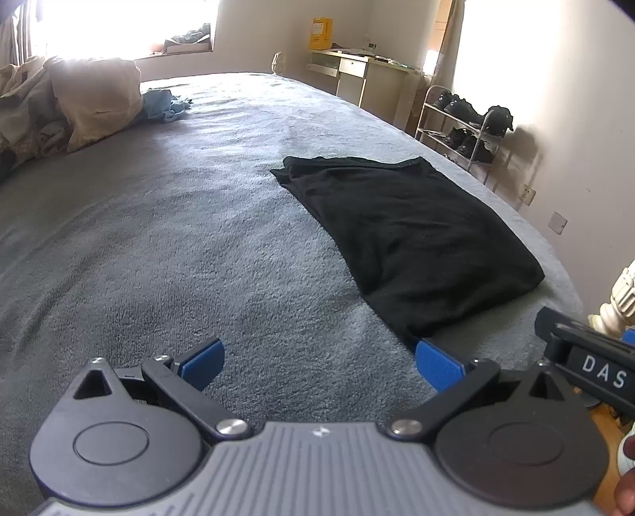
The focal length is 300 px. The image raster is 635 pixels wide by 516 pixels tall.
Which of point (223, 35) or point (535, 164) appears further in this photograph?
point (223, 35)

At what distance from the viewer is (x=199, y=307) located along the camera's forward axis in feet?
0.425

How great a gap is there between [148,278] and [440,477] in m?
0.155

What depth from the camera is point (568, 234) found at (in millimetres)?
1065

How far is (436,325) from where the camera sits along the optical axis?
138mm

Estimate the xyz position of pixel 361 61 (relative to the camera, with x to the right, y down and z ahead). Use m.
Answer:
(0.239, -1.246, 1.500)

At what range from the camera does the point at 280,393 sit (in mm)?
105

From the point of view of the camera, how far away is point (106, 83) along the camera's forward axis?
0.938ft

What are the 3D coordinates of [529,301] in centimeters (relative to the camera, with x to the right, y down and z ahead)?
(15.0, 2.7, 17.5)

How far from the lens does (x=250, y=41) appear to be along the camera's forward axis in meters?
1.836

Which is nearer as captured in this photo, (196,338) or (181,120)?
(196,338)

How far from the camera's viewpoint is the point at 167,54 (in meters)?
1.702

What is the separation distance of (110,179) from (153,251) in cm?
14.6

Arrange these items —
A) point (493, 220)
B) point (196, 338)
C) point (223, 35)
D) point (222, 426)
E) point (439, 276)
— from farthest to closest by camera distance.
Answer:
1. point (223, 35)
2. point (493, 220)
3. point (439, 276)
4. point (196, 338)
5. point (222, 426)

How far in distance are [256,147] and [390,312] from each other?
0.244 metres

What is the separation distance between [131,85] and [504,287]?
0.537 meters

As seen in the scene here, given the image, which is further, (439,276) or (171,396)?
(439,276)

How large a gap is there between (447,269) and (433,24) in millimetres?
2042

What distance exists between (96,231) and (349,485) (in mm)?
213

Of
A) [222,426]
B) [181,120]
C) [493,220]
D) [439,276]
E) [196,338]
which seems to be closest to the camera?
[222,426]

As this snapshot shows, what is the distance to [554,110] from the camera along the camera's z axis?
96.2 cm

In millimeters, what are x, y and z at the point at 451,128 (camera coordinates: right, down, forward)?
(731, -767, 1438)

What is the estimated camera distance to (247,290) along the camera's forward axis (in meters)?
0.141
